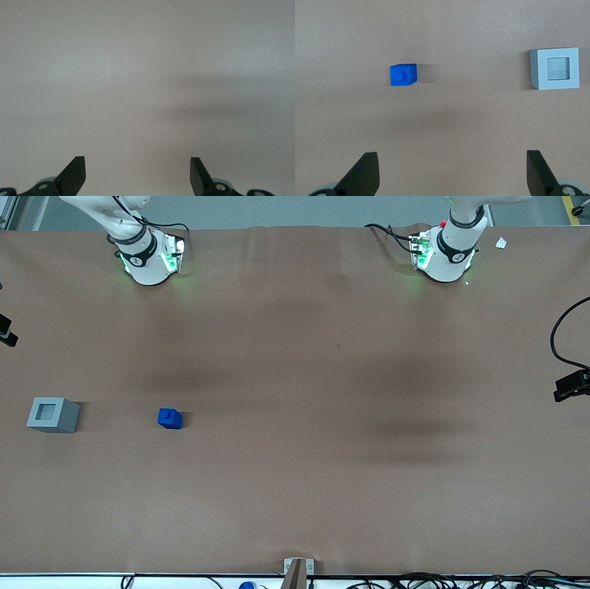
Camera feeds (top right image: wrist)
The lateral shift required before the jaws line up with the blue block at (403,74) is 14.4cm to the left.
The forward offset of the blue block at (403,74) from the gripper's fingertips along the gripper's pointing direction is 41.0cm.
